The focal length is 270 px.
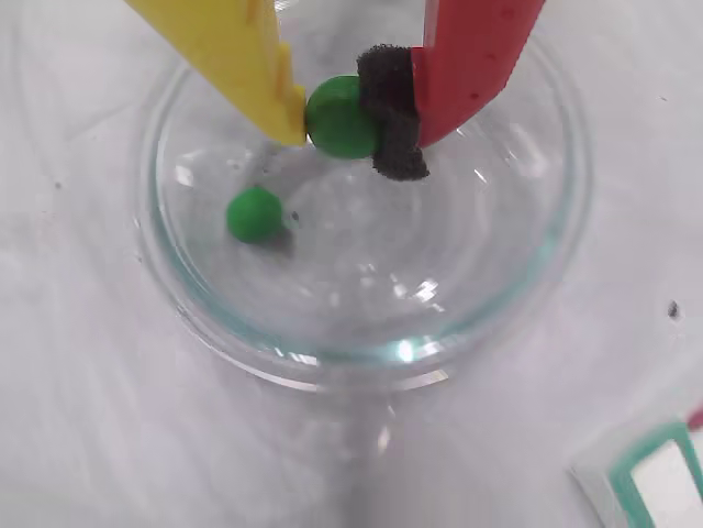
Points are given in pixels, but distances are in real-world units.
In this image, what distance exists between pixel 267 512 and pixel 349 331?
12.2 cm

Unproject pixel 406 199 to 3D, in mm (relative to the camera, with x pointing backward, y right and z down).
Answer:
(-189, 44, -45)

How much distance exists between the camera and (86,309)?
0.170 m

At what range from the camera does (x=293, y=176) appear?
0.185 meters

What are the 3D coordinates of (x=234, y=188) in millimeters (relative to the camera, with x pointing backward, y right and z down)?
(-181, -73, -50)

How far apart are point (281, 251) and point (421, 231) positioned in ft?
0.319

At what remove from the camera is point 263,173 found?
7.22 inches

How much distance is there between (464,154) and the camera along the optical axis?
0.195m

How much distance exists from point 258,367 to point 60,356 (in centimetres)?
12.2

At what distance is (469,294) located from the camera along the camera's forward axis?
0.620ft

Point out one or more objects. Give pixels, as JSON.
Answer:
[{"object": "white cloth", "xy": [77, 440]}, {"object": "green ball", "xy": [342, 117]}, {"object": "round clear glass dish", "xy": [193, 297]}, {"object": "pill box", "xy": [648, 480]}]

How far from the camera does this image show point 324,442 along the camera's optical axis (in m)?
0.174

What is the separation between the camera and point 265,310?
179mm

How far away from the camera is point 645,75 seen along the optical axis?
211mm

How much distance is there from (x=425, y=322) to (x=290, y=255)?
10.3 cm
